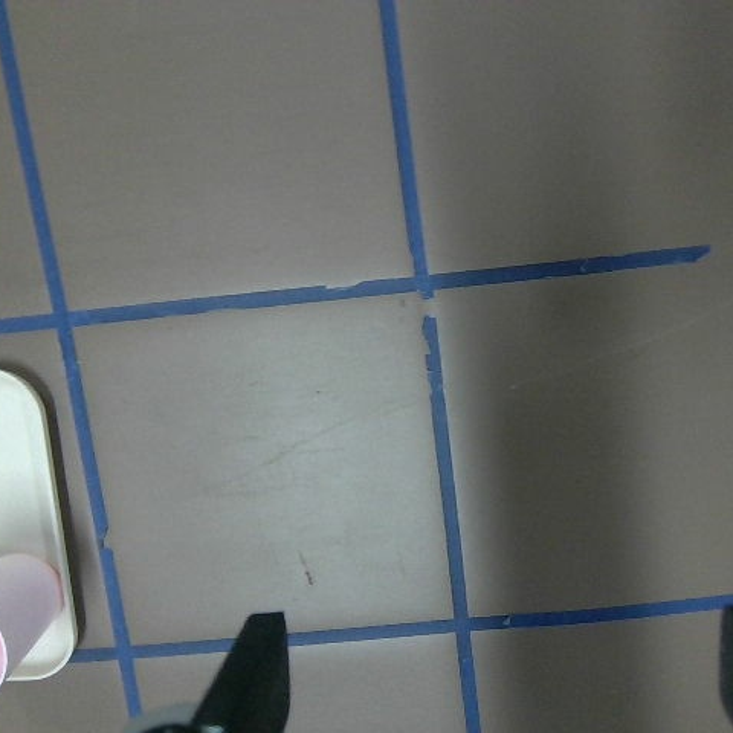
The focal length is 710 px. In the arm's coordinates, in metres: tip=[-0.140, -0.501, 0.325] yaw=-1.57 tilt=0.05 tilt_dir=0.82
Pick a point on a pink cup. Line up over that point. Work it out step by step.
Pink cup: pixel (8, 599)
Going straight down, the gripper lands at: (485, 414)
Error right in the picture ~ -0.314 m
Error up in the picture ~ -0.109 m
Picture right, in the arm's axes = (cos(yaw), sin(yaw)) = (cos(-1.57), sin(-1.57)) = (0.001, -1.000)
Picture up, in the arm's axes = (-sin(yaw), cos(yaw)) = (1.000, 0.001)
Move = error right * picture right + error up * picture up = -0.314 * (0.001, -1.000) + (-0.109) * (1.000, 0.001) = (-0.109, 0.314) m
Target = tip + move = (-0.140, -0.501) + (-0.109, 0.314) = (-0.249, -0.187) m
Length of the move = sqrt((-0.109)**2 + 0.314**2) = 0.332 m
Lined up to begin with (within 0.02 m)? 0.332 >= 0.02, so no
